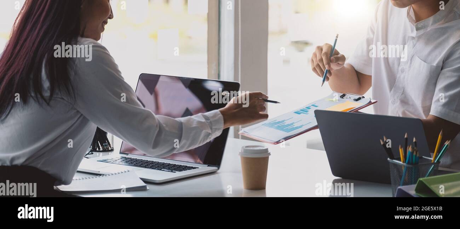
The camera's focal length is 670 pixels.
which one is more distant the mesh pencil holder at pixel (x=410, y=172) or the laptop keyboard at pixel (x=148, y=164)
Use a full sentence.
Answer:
When the mesh pencil holder at pixel (x=410, y=172) and the laptop keyboard at pixel (x=148, y=164) are compared by camera distance, the farther is the laptop keyboard.
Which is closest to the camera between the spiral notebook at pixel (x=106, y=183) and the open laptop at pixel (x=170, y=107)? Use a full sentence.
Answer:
For the spiral notebook at pixel (x=106, y=183) versus the open laptop at pixel (x=170, y=107), closer to the camera is the spiral notebook.
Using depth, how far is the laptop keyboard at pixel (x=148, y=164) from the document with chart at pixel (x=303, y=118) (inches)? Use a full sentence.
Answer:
The laptop keyboard at pixel (x=148, y=164) and the document with chart at pixel (x=303, y=118) sit about 15.2 inches from each other.
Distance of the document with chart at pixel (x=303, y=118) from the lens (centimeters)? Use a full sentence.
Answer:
The depth of the document with chart at pixel (x=303, y=118) is 155.9 centimeters.
